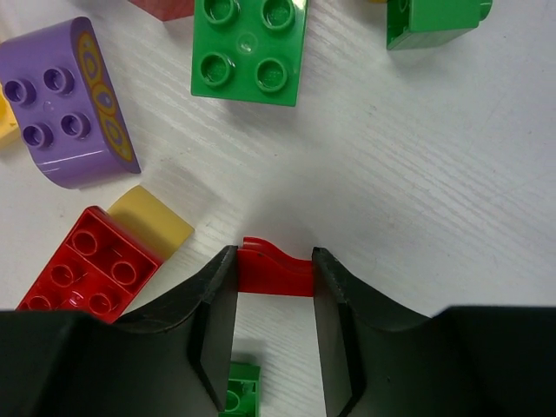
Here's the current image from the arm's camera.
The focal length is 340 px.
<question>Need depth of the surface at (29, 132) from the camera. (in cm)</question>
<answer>12.5 centimetres</answer>
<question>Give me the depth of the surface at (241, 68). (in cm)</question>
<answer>9.6 centimetres</answer>
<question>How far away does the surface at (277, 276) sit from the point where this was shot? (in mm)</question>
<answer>143 millimetres</answer>
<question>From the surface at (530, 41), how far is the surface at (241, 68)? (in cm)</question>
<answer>10.5 centimetres</answer>
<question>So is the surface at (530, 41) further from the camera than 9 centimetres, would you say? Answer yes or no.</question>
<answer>Yes</answer>
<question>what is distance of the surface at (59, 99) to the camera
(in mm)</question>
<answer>122 millimetres</answer>
